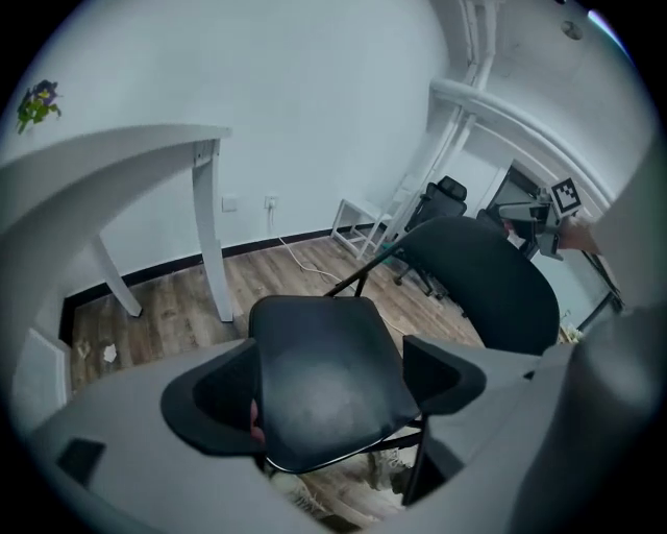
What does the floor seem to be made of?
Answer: Wood or wood-look planks
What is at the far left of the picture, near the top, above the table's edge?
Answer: It is a small cluster of purple and yellow flowers with green leaves.
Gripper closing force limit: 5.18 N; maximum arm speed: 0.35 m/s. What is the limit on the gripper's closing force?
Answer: 5.18 N
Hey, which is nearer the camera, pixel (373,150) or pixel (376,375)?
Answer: Pixel (376,375)
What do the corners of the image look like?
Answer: Dark, from the round fisheye view
